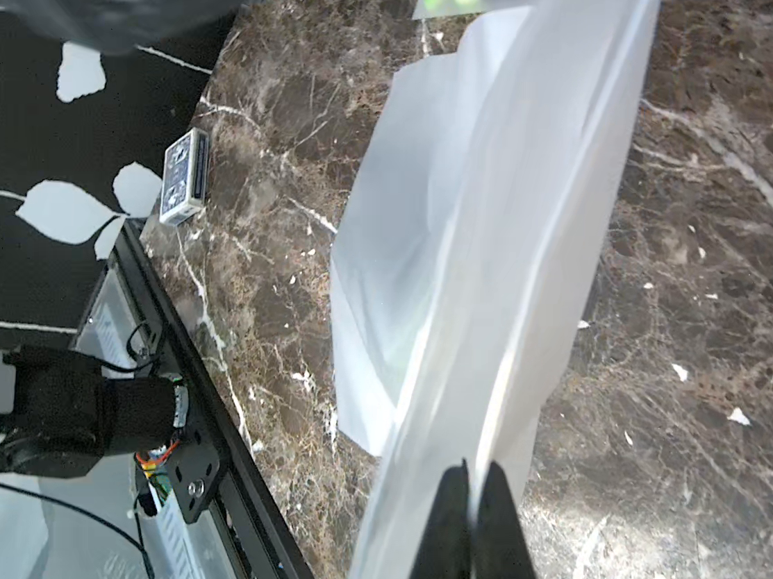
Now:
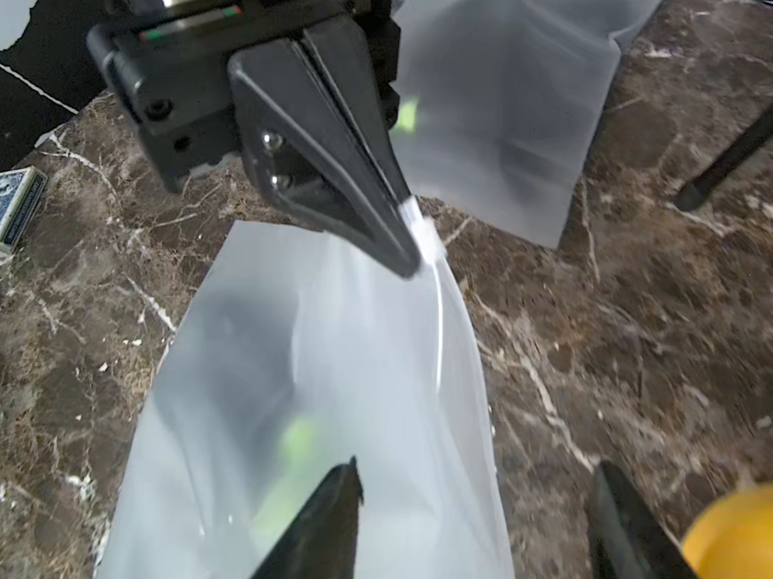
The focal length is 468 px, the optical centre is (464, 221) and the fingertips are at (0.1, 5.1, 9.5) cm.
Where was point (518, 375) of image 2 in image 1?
[724, 179]
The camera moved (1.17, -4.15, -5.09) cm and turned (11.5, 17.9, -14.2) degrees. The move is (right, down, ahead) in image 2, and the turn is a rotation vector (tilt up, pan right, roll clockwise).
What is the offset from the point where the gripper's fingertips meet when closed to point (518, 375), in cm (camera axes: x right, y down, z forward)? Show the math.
Match in image 1: (724, 179)
Lens distortion: small, but non-square pixels can throw off triangulation
Depth ≈ 30.5 cm
Right of the camera ≈ 3.5 cm
Down from the camera ≈ 9.4 cm
From the fingertips = (right, down, depth) - fingertips = (3.5, 9.4, 30.5) - (0.1, 5.1, 9.5) = (3.4, 4.3, 21.0) cm
If I closed now, would that point be between the fingertips? no
